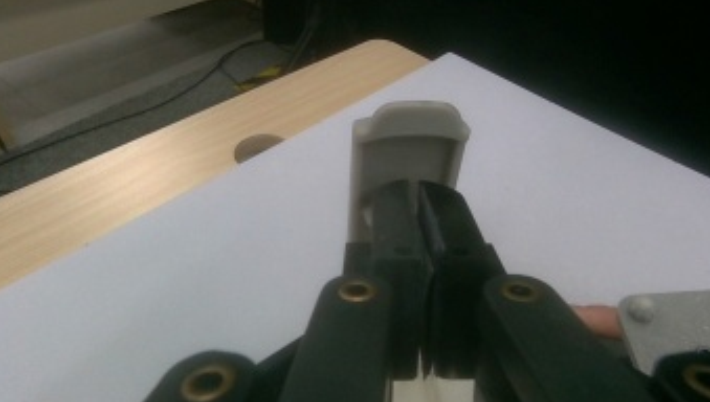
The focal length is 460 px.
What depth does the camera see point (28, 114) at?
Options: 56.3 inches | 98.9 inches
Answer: 56.3 inches
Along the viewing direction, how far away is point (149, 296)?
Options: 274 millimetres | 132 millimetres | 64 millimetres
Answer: 274 millimetres
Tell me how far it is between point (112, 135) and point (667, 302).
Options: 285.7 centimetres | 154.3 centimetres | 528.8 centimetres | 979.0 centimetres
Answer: 154.3 centimetres
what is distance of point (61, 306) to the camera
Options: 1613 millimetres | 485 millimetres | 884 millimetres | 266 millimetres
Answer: 266 millimetres
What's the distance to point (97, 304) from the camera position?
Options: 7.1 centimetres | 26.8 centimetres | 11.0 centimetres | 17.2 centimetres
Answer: 26.8 centimetres
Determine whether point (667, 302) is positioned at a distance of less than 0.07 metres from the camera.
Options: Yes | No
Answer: No
